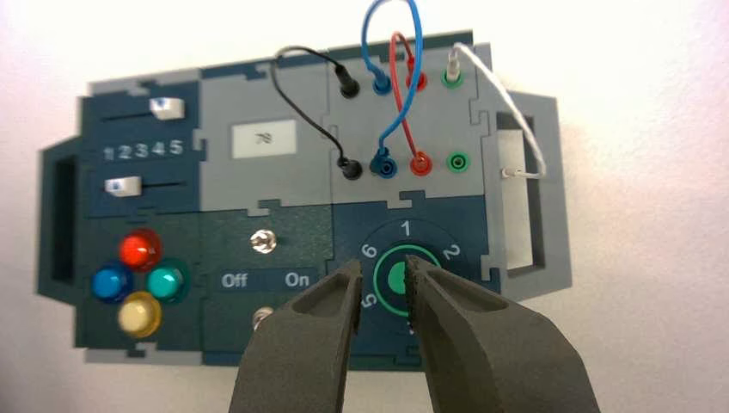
Input: I'd like the distance from the camera to the spot at pixel <103, 126>.
A. 130 mm
B. 283 mm
Output: B
Input: Of the two, the spot at pixel <76, 31> and the spot at pixel <534, 81>, which one is farther back?
A. the spot at pixel <534, 81>
B. the spot at pixel <76, 31>
Output: B
Input: Could you estimate how far the spot at pixel <689, 144> is from the camera?
A. 422 mm
B. 616 mm
C. 288 mm
Output: C
Input: Please tell me the depth of the spot at pixel <118, 320> as seen from the camera.
A. 269 mm
B. 143 mm
Output: A
Input: I want to know how far the spot at pixel <157, 217> is from the spot at pixel <534, 81>.
A. 324 mm
B. 707 mm
Output: A
Input: Taking depth into account, what's the distance between the spot at pixel <689, 144> and the spot at pixel <372, 58>?
A. 153 mm
B. 261 mm
C. 90 mm
Output: B
